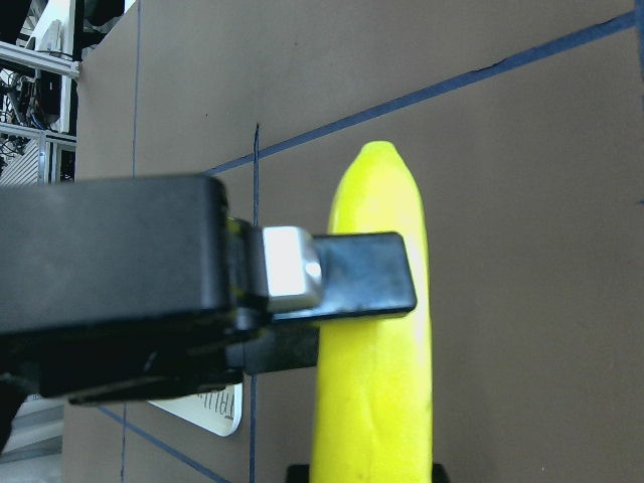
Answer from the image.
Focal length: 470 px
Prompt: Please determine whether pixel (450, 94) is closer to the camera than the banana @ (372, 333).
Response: nope

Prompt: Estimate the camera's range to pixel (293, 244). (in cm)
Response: approx. 12.0 cm

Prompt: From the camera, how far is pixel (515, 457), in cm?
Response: approx. 31.1 cm

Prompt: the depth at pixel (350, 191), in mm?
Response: approx. 144 mm

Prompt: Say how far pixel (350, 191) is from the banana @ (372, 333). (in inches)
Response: approx. 1.8 in

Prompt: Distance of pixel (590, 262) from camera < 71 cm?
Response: yep

